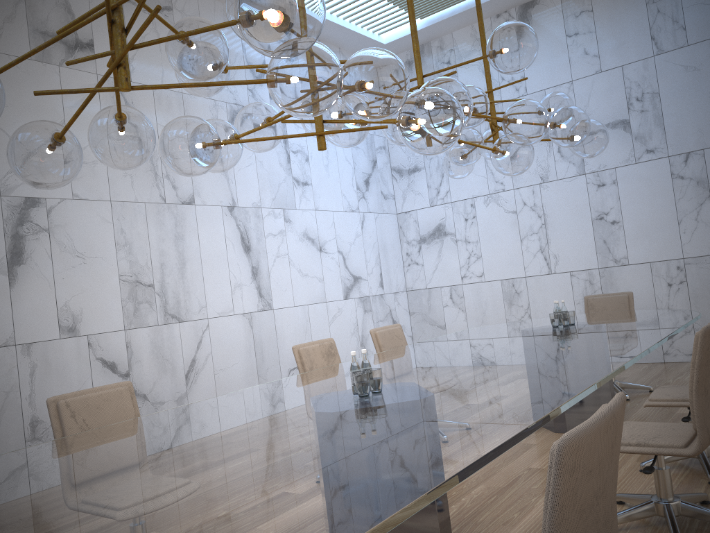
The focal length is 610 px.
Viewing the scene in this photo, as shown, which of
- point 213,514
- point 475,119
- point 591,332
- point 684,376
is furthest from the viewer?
point 684,376

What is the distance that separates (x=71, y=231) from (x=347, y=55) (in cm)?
533

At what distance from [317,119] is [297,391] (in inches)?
57.6

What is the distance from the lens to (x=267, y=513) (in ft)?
4.88

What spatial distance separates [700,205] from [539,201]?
1957 millimetres

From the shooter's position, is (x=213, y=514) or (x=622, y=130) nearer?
(x=213, y=514)

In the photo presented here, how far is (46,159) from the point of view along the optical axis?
242cm

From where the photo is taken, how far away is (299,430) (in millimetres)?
2381

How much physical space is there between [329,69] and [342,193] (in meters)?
6.66

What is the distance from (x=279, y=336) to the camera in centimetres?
749

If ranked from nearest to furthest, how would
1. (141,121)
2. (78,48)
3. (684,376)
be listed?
(141,121)
(78,48)
(684,376)

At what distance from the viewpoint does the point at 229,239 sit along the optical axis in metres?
7.05

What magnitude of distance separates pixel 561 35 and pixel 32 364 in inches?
290

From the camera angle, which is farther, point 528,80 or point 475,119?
point 528,80

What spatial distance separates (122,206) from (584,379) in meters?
4.80

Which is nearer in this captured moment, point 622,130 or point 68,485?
point 68,485

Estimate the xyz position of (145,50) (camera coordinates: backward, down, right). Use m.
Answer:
(-6.47, -2.27, -2.20)

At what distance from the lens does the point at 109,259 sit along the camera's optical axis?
585cm

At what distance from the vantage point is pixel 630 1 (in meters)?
7.66

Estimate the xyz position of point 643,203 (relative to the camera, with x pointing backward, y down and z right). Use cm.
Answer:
(-768, -78, 360)

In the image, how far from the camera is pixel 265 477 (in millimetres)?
1804

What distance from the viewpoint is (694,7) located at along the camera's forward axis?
7.24 metres

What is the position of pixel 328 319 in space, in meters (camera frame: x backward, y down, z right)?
(-8.27, 0.71, -0.35)
